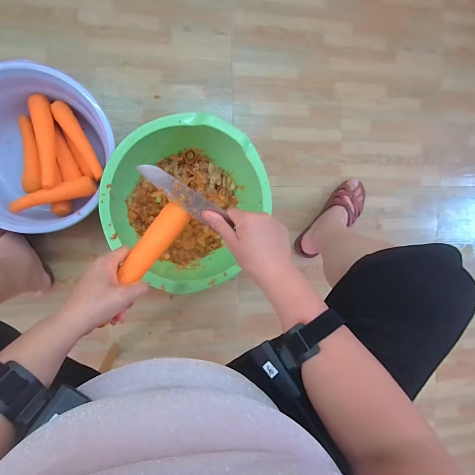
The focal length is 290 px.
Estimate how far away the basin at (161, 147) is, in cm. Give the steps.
Edge pixels: (185, 112), (185, 294)
Physical size: about 39.8 cm
Size in the image = 294 - 112 = 182 px
Distance from the camera = focal length * physical size / size in the image = 290 * 39.8 / 182 = 63.4 cm
